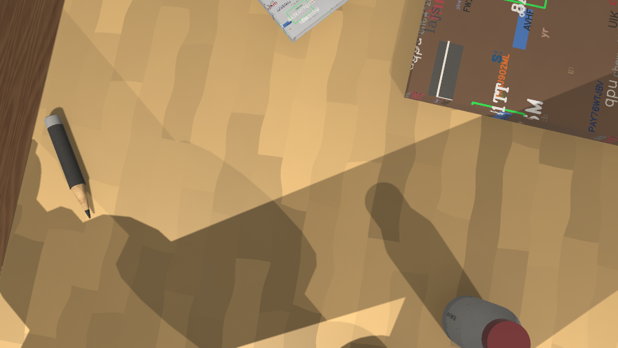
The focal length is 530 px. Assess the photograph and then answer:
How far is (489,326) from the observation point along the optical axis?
0.378 meters

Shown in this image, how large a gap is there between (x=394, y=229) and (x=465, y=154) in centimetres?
9.6

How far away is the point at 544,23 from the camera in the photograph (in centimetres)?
48.5

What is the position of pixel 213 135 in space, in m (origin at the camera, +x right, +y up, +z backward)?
(-0.089, 0.036, -0.498)

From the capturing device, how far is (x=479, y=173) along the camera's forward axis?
48.9 centimetres

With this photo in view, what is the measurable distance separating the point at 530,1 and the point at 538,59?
5.5 centimetres

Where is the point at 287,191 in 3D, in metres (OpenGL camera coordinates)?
(-0.019, -0.016, -0.490)

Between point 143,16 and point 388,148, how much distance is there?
10.49 inches

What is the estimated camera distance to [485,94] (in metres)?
0.478

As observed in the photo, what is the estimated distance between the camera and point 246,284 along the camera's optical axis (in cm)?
48.0

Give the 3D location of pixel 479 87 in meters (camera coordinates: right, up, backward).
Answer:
(0.152, 0.078, -0.479)

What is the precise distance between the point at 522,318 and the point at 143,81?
1.341 feet

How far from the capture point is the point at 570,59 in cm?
48.1

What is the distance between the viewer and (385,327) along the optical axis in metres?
0.474

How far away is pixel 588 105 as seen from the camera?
475mm

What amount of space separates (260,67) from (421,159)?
6.86 inches

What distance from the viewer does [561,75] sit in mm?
479

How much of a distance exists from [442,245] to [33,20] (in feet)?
3.863
